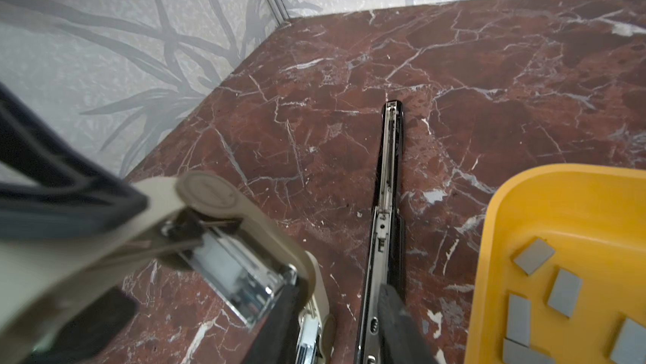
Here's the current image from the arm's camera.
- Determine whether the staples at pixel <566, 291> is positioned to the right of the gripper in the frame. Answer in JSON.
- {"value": true}
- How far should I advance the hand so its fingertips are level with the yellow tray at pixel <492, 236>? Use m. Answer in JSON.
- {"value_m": 0.055}
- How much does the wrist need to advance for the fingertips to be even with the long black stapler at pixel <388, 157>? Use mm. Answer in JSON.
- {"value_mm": 175}
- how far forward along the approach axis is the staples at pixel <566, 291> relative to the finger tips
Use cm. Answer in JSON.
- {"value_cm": 5.1}
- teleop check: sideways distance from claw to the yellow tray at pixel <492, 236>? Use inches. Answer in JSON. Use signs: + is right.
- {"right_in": 3.9}
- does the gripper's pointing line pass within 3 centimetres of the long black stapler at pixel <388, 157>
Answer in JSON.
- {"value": false}
